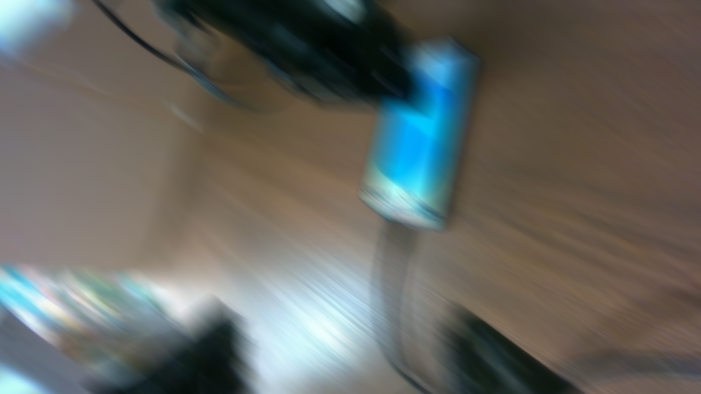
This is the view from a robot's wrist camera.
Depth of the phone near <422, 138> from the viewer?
0.321 metres
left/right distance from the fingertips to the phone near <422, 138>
0.066 metres to the right
